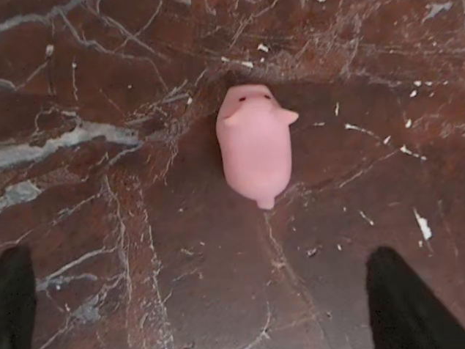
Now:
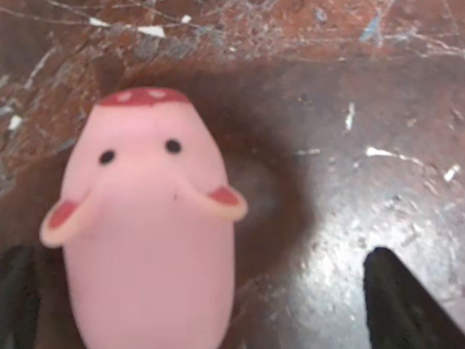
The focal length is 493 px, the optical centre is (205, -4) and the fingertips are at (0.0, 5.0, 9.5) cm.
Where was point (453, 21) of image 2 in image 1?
[382, 68]
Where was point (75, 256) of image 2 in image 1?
[229, 136]
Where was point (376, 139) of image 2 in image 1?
[350, 120]
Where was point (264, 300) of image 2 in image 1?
[301, 195]
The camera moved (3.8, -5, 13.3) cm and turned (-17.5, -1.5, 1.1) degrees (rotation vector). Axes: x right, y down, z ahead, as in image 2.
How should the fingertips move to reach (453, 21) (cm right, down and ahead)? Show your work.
Same point in image 1: (382, 68)
Lens distortion: small
Corrected for the turn = (382, 68) rotated by (17.5, 1.5, -1.1) degrees = (397, -87)
Shift in y = -87 - 21 = -108 px
Pixels from centre = -87 - (-4) = -83 px
Depth = (focal length * move down - pixels from centre * move ahead) / shift = (493 * (-5) - (-83) * 13.3) / (-108) = (-2465 - (-1103.9)) / (-108) = -1361.1 / (-108) = 12.6 cm
Right of the camera = (x - centre x) * depth / focal length = (453 - 205) * 12.6 / 493 = 6.3 cm
Down from the camera = (y - centre y) * depth / focal length = (21 - (-4)) * 12.6 / 493 = 0.6 cm
Offset = (right, down, depth) - fingertips = (6.3, 0.6, 12.6) - (0.0, 5.0, 9.5) = (6.3, -4.4, 3.1) cm
Is that point where the fingertips would close? no
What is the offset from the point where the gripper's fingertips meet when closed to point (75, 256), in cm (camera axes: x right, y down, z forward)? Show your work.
Same point in image 1: (229, 136)
Lens distortion: small
Corrected for the turn = (229, 136) rotated by (17.5, 1.5, -1.1) degrees = (242, -19)
Shift in y = -19 - 256 = -275 px
Pixels from centre = -19 - (-4) = -15 px
Depth = (focal length * move down - pixels from centre * move ahead) / shift = (493 * (-5) - (-15) * 13.3) / (-275) = (-2465 - (-199.5)) / (-275) = -2265.5 / (-275) = 8.2 cm
Right of the camera ~ -2.2 cm
Down from the camera ~ 4.1 cm
Offset = (right, down, depth) - fingertips = (-2.2, 4.1, 8.2) - (0.0, 5.0, 9.5) = (-2.2, -0.9, -1.3) cm
Is that point where the fingertips would close? maybe
